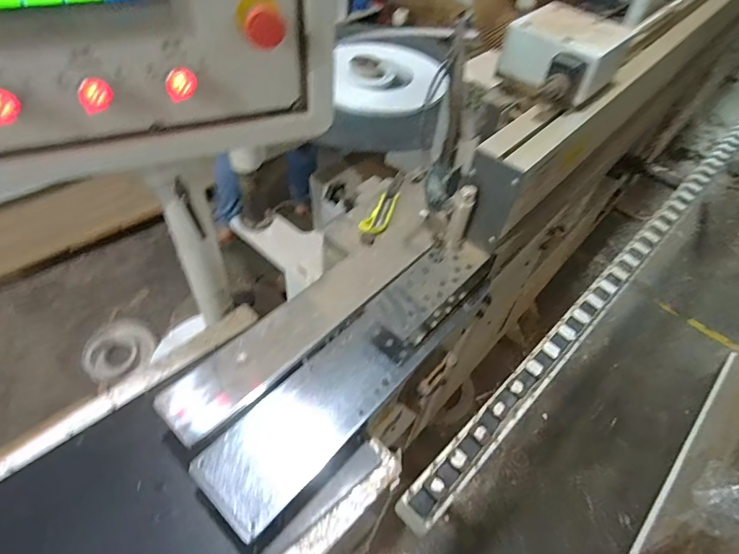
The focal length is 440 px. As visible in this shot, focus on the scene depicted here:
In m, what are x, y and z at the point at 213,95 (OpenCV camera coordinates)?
(-0.172, -0.200, 0.483)

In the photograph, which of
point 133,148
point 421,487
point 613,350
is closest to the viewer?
point 133,148

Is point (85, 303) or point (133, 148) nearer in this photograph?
point (133, 148)

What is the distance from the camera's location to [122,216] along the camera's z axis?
5.888ft

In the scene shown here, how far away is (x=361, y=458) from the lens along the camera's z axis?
0.66m

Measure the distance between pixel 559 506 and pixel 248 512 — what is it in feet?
3.97

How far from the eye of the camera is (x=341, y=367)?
2.202 ft

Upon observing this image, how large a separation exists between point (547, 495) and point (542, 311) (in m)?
0.63

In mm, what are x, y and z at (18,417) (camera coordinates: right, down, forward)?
(-1168, 467, 1446)

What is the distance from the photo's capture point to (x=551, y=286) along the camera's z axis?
1.68 meters

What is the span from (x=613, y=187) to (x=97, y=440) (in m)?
1.62

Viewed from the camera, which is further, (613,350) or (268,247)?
(613,350)

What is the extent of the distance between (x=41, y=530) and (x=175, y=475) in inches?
6.69

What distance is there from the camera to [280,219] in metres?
1.27

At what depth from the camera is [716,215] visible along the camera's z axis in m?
2.23

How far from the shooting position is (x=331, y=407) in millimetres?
641

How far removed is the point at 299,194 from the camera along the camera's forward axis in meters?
2.00

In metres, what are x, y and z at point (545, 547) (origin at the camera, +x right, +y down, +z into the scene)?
(0.524, 0.809, 1.331)

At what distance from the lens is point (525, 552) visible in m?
1.32

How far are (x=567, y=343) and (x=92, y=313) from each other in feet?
5.62

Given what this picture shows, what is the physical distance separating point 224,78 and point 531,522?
1.47 metres

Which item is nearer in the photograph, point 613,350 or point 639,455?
point 639,455

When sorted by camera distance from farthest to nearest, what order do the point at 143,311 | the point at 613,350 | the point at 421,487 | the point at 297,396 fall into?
the point at 143,311 → the point at 613,350 → the point at 297,396 → the point at 421,487
